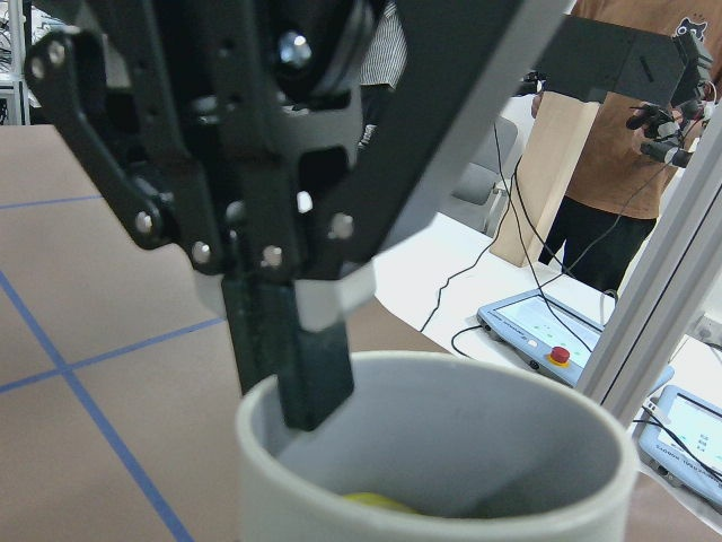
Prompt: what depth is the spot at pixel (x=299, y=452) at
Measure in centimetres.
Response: Around 14.7 centimetres.

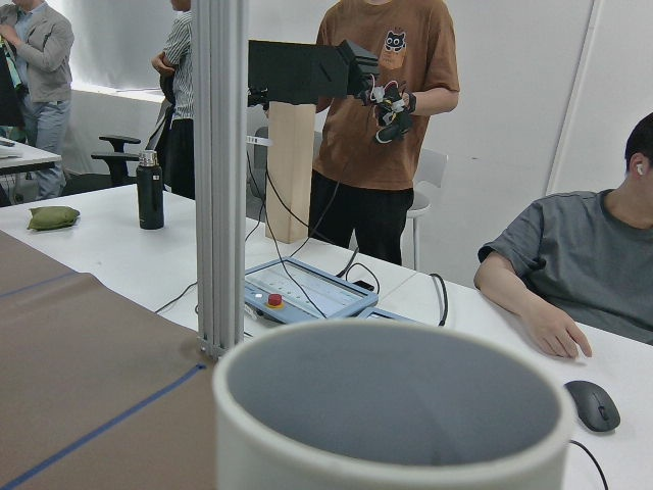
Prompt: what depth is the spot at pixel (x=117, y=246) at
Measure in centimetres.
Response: Around 126.5 centimetres.

